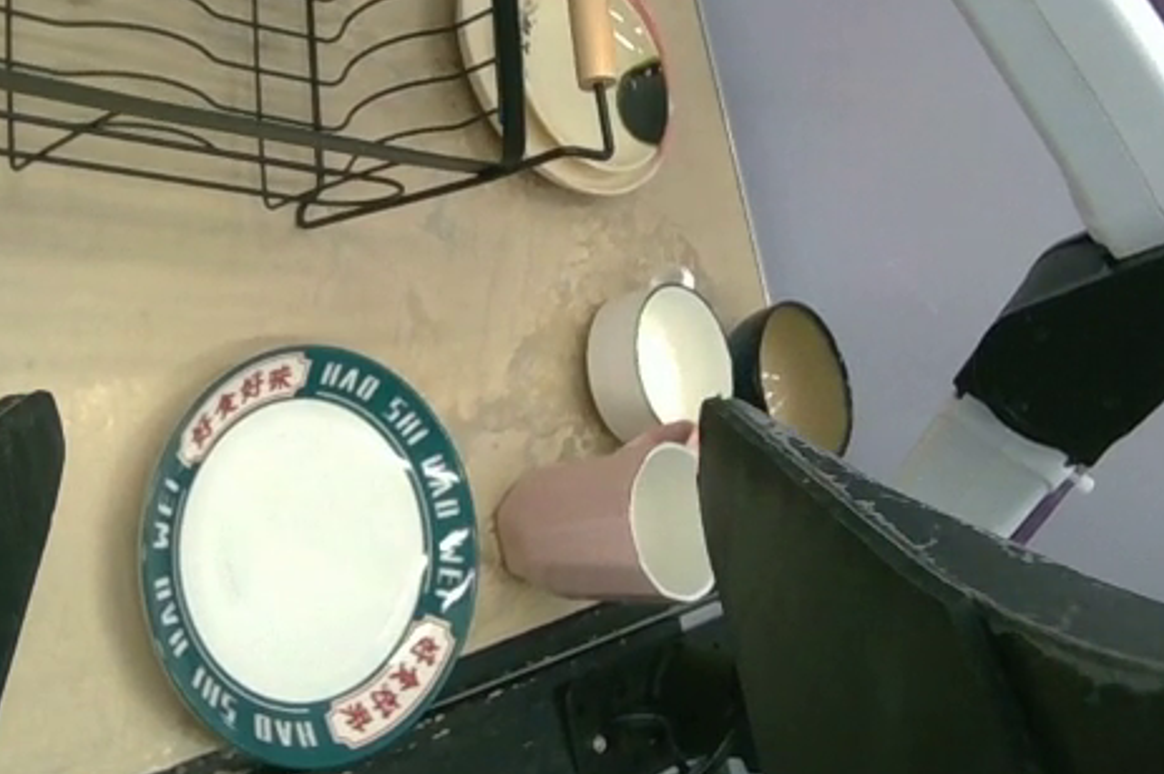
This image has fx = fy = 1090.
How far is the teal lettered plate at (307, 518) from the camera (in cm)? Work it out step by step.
Physical size ≈ 19.7 cm
Edges: (307, 348), (307, 767)
Apparent size = 767 - 348 = 419 px
Depth = focal length · physical size / apparent size = 1090 · 19.7 / 419 = 51.2 cm
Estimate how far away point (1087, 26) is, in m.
0.405
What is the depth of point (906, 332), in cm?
87.3
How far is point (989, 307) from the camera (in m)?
0.825
